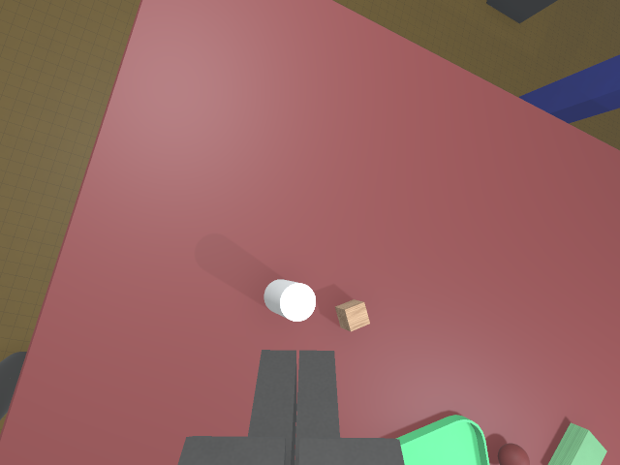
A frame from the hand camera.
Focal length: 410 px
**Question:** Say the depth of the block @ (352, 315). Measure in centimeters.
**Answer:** Looks like 47.2 centimeters.

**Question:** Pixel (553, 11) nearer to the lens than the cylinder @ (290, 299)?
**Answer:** No.

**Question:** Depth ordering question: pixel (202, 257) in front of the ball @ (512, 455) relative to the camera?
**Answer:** Yes.

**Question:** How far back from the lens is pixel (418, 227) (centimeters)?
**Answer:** Estimated at 54.4 centimeters.

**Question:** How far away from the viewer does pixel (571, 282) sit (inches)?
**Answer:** Approximately 25.5 inches.

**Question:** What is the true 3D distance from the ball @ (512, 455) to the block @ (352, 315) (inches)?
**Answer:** 12.3 inches or so.

